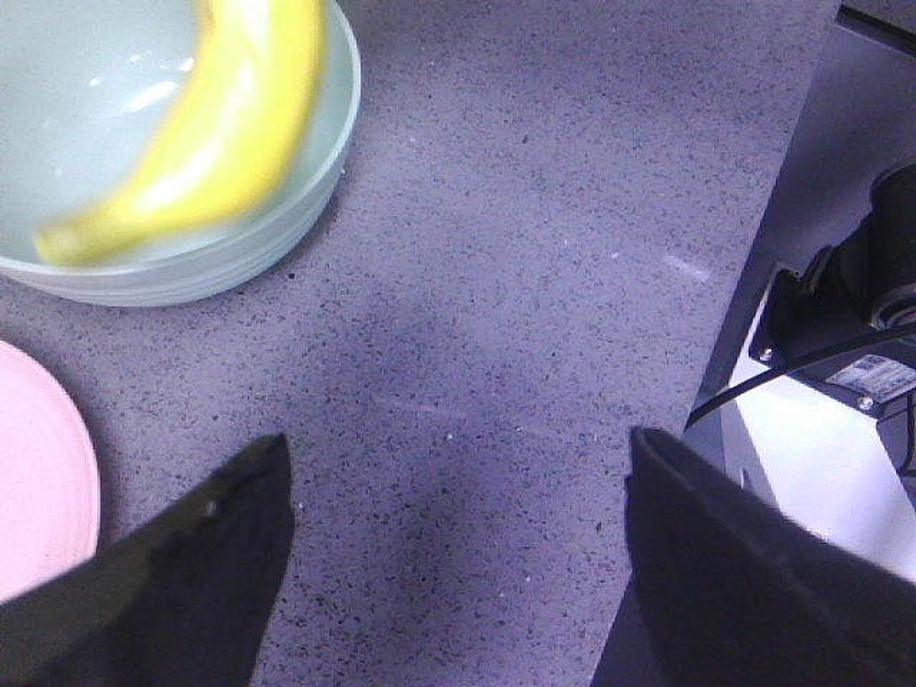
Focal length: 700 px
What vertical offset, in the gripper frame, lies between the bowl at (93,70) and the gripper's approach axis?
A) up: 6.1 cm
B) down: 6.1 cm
A)
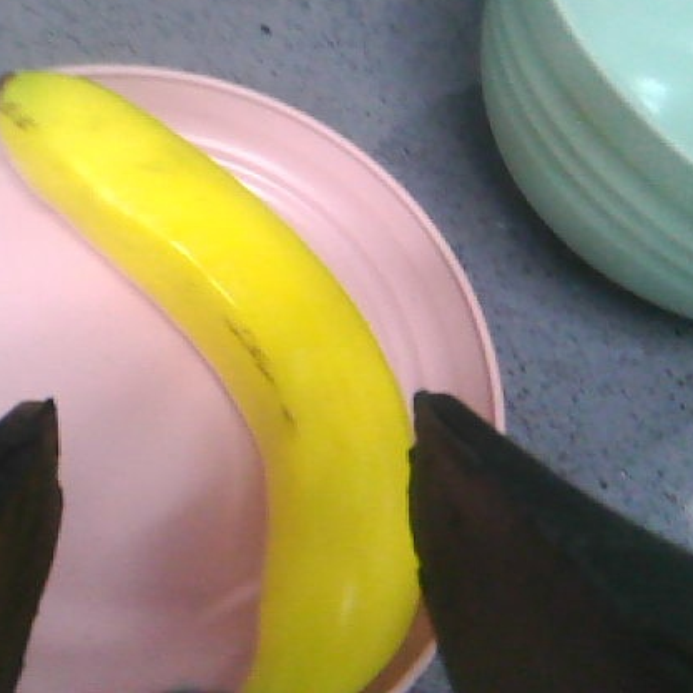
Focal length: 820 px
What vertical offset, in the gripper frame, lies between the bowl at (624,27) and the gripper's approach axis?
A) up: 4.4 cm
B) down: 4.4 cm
A)
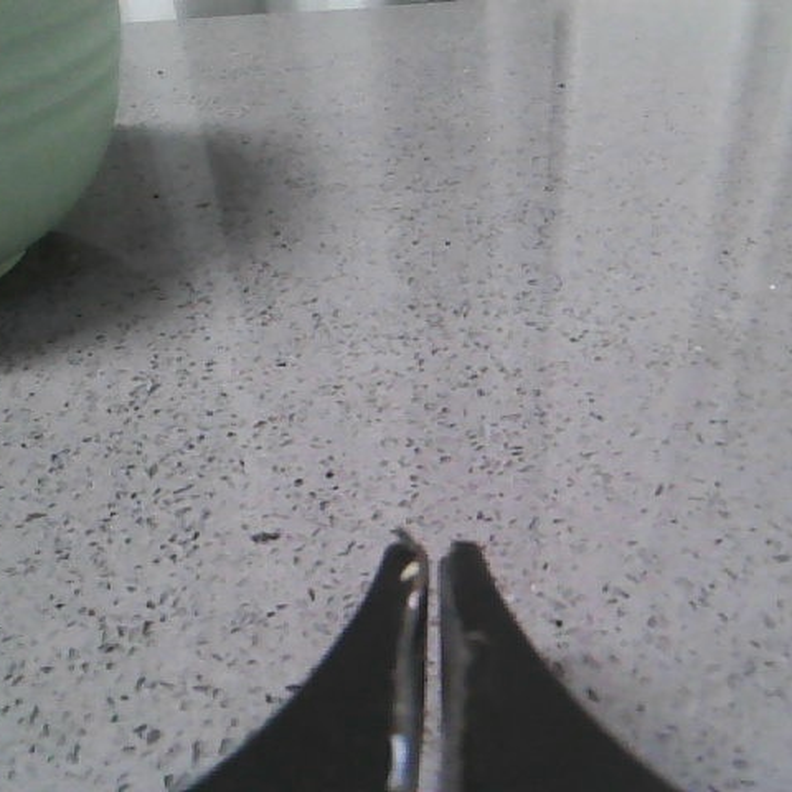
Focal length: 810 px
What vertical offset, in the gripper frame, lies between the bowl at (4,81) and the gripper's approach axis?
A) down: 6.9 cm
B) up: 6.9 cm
B)
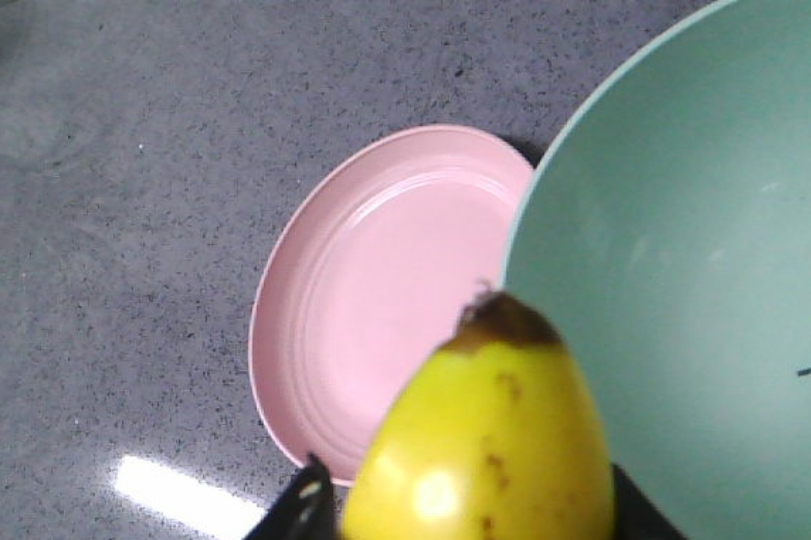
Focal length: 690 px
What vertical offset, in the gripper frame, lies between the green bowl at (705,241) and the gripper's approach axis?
Up: 0.4 cm.
